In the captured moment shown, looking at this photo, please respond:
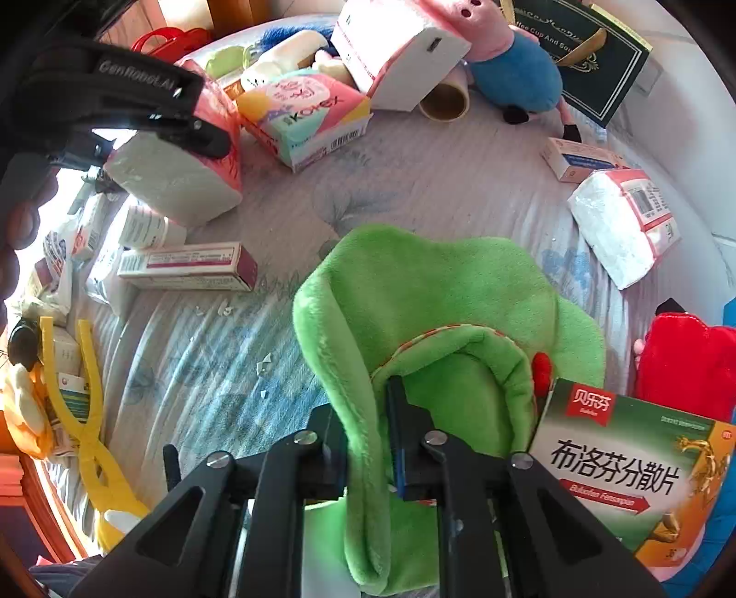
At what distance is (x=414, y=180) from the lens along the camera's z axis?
7.32 inches

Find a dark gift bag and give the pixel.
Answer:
(593, 60)

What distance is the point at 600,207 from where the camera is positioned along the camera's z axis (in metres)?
0.14

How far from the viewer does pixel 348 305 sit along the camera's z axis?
0.418 feet

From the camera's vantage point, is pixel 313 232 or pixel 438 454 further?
pixel 313 232

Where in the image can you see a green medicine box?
(620, 468)

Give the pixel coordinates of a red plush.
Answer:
(680, 359)

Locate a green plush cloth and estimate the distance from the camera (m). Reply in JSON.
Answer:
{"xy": [437, 285], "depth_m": 0.149}

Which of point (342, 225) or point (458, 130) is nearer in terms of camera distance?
point (342, 225)

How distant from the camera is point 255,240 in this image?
0.559 feet

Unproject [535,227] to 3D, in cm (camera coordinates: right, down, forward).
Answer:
(12.5, -6.2, 17.7)

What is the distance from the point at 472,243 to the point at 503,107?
207mm

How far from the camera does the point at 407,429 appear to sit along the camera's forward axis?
8.5cm

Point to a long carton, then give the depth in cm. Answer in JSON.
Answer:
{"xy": [183, 267], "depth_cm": 13.5}

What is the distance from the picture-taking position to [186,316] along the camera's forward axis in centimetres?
15.5

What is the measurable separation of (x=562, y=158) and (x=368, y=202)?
184 millimetres

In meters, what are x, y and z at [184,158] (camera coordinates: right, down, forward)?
(-0.093, -0.078, 0.105)

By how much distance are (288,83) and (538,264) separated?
9.07 inches

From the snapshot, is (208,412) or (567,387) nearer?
(567,387)

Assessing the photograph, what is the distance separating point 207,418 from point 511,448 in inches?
6.60

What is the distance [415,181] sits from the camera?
0.609ft

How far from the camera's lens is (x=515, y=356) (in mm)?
130
